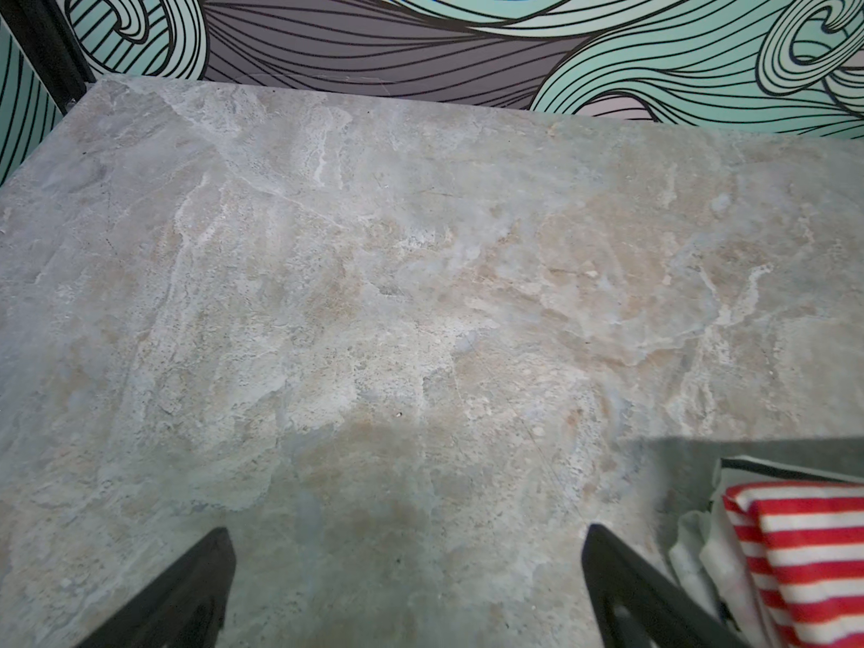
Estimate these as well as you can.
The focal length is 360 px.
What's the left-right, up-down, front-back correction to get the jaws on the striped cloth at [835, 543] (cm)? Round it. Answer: 14 centimetres right, 3 centimetres down and 2 centimetres forward
